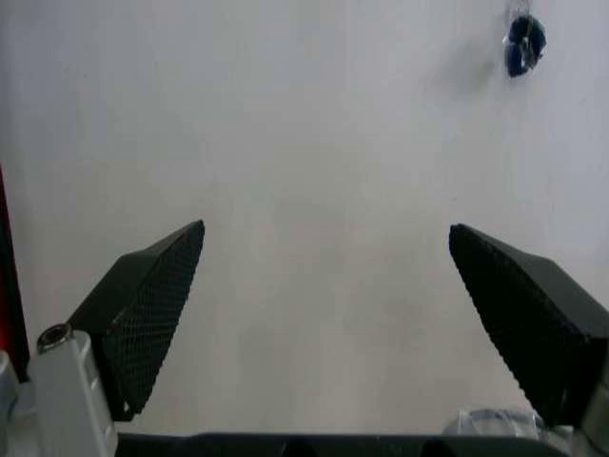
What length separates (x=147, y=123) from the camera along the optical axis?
1.553 feet

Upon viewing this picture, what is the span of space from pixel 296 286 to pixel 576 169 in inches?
19.13

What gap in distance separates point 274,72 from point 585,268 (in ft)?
1.949

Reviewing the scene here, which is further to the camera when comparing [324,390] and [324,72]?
[324,390]

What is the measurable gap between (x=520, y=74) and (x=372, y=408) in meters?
0.494

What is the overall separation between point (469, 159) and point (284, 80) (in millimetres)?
311

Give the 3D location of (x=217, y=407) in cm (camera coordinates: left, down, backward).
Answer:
(16.0, 25.1, -58.6)

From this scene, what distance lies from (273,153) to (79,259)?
35.4 centimetres

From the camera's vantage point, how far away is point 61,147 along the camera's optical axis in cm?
47.8

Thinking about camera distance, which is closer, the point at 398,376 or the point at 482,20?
the point at 482,20

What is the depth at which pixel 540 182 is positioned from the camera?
51.1 cm

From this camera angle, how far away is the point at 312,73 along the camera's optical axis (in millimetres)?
465

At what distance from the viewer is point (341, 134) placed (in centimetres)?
48.5

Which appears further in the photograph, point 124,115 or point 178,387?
point 178,387

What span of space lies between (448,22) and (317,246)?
1.057 ft

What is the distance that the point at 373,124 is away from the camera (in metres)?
0.483

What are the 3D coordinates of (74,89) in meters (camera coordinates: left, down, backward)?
(0.340, -0.160, -0.460)

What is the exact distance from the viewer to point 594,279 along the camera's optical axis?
0.551m

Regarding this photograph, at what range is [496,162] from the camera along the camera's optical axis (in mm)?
502

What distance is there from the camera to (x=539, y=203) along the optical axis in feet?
1.700

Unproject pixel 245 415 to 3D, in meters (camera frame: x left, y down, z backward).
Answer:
(0.107, 0.264, -0.591)
